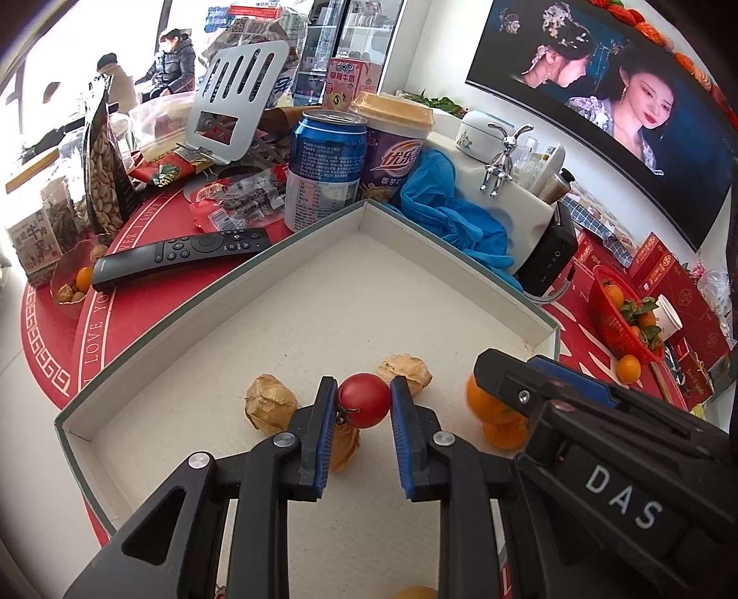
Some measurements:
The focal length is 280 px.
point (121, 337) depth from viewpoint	14.4 centimetres
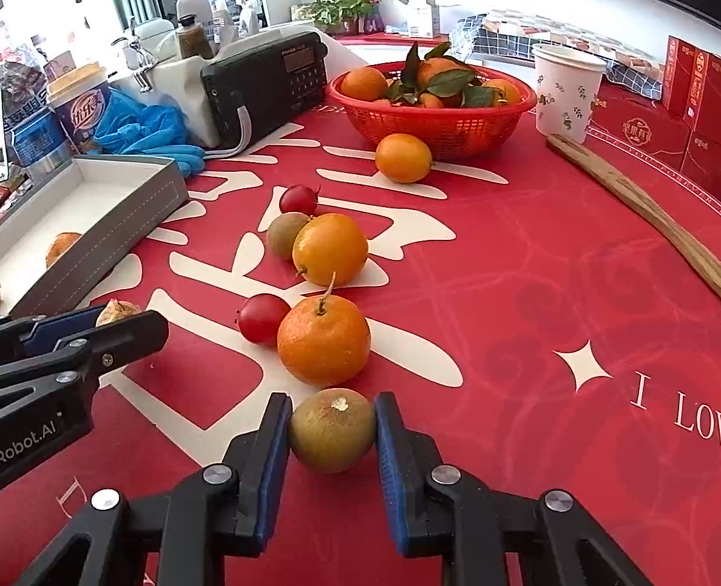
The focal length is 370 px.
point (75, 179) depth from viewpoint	31.4 centimetres
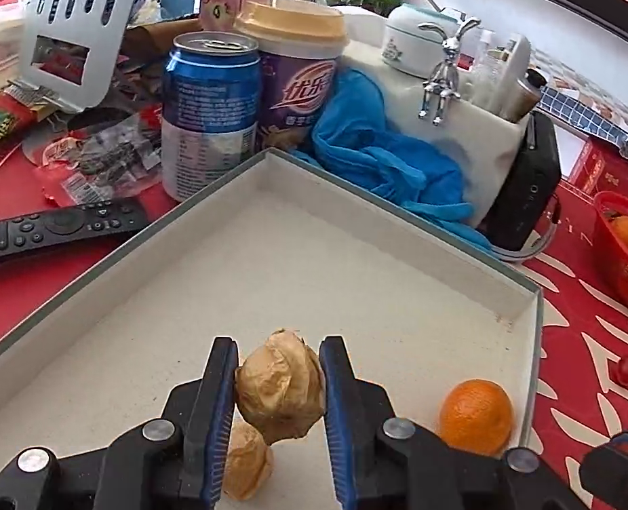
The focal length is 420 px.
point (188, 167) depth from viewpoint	25.0 centimetres
